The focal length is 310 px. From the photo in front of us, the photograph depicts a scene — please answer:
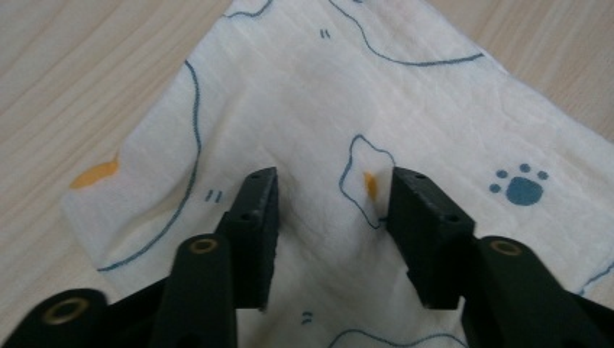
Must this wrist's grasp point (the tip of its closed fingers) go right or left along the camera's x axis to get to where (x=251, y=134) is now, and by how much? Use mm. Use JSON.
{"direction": "left", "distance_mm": 30}

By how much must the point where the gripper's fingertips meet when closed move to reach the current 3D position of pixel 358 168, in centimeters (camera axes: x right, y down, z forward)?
(0.9, -0.8, 0.5)

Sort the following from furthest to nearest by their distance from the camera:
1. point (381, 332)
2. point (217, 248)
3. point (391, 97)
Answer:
point (391, 97) → point (381, 332) → point (217, 248)

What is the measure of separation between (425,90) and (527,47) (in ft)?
0.171

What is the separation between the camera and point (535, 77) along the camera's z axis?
131 millimetres

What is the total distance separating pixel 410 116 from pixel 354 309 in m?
0.076

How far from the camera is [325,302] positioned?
10.6 cm

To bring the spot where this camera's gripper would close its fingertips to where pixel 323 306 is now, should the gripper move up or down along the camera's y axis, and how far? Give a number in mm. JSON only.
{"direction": "down", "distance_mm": 38}

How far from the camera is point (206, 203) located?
0.099 m

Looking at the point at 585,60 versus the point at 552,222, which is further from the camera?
the point at 585,60

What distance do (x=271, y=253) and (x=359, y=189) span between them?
42mm

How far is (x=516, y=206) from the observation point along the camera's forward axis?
11.5 centimetres

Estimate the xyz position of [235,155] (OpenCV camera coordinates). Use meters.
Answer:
(-0.023, -0.006, 0.103)

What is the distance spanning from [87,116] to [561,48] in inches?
7.90

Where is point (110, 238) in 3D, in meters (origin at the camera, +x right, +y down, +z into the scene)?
(-0.069, 0.023, 0.111)

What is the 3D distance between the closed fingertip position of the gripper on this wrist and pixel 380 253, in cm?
2.7

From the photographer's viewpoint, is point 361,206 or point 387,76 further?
point 387,76

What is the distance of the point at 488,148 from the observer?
0.122m

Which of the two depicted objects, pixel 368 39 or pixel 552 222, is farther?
pixel 368 39

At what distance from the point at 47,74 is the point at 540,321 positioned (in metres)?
0.176

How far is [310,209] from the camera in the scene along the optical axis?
108 mm

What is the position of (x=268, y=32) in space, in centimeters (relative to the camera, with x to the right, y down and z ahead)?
(-1.6, -6.1, 13.6)

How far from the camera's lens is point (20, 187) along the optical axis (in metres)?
0.116

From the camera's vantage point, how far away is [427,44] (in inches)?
5.33

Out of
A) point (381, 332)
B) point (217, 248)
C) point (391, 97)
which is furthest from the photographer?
point (391, 97)

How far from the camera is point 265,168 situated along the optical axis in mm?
100

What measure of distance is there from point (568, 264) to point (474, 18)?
10.7 centimetres
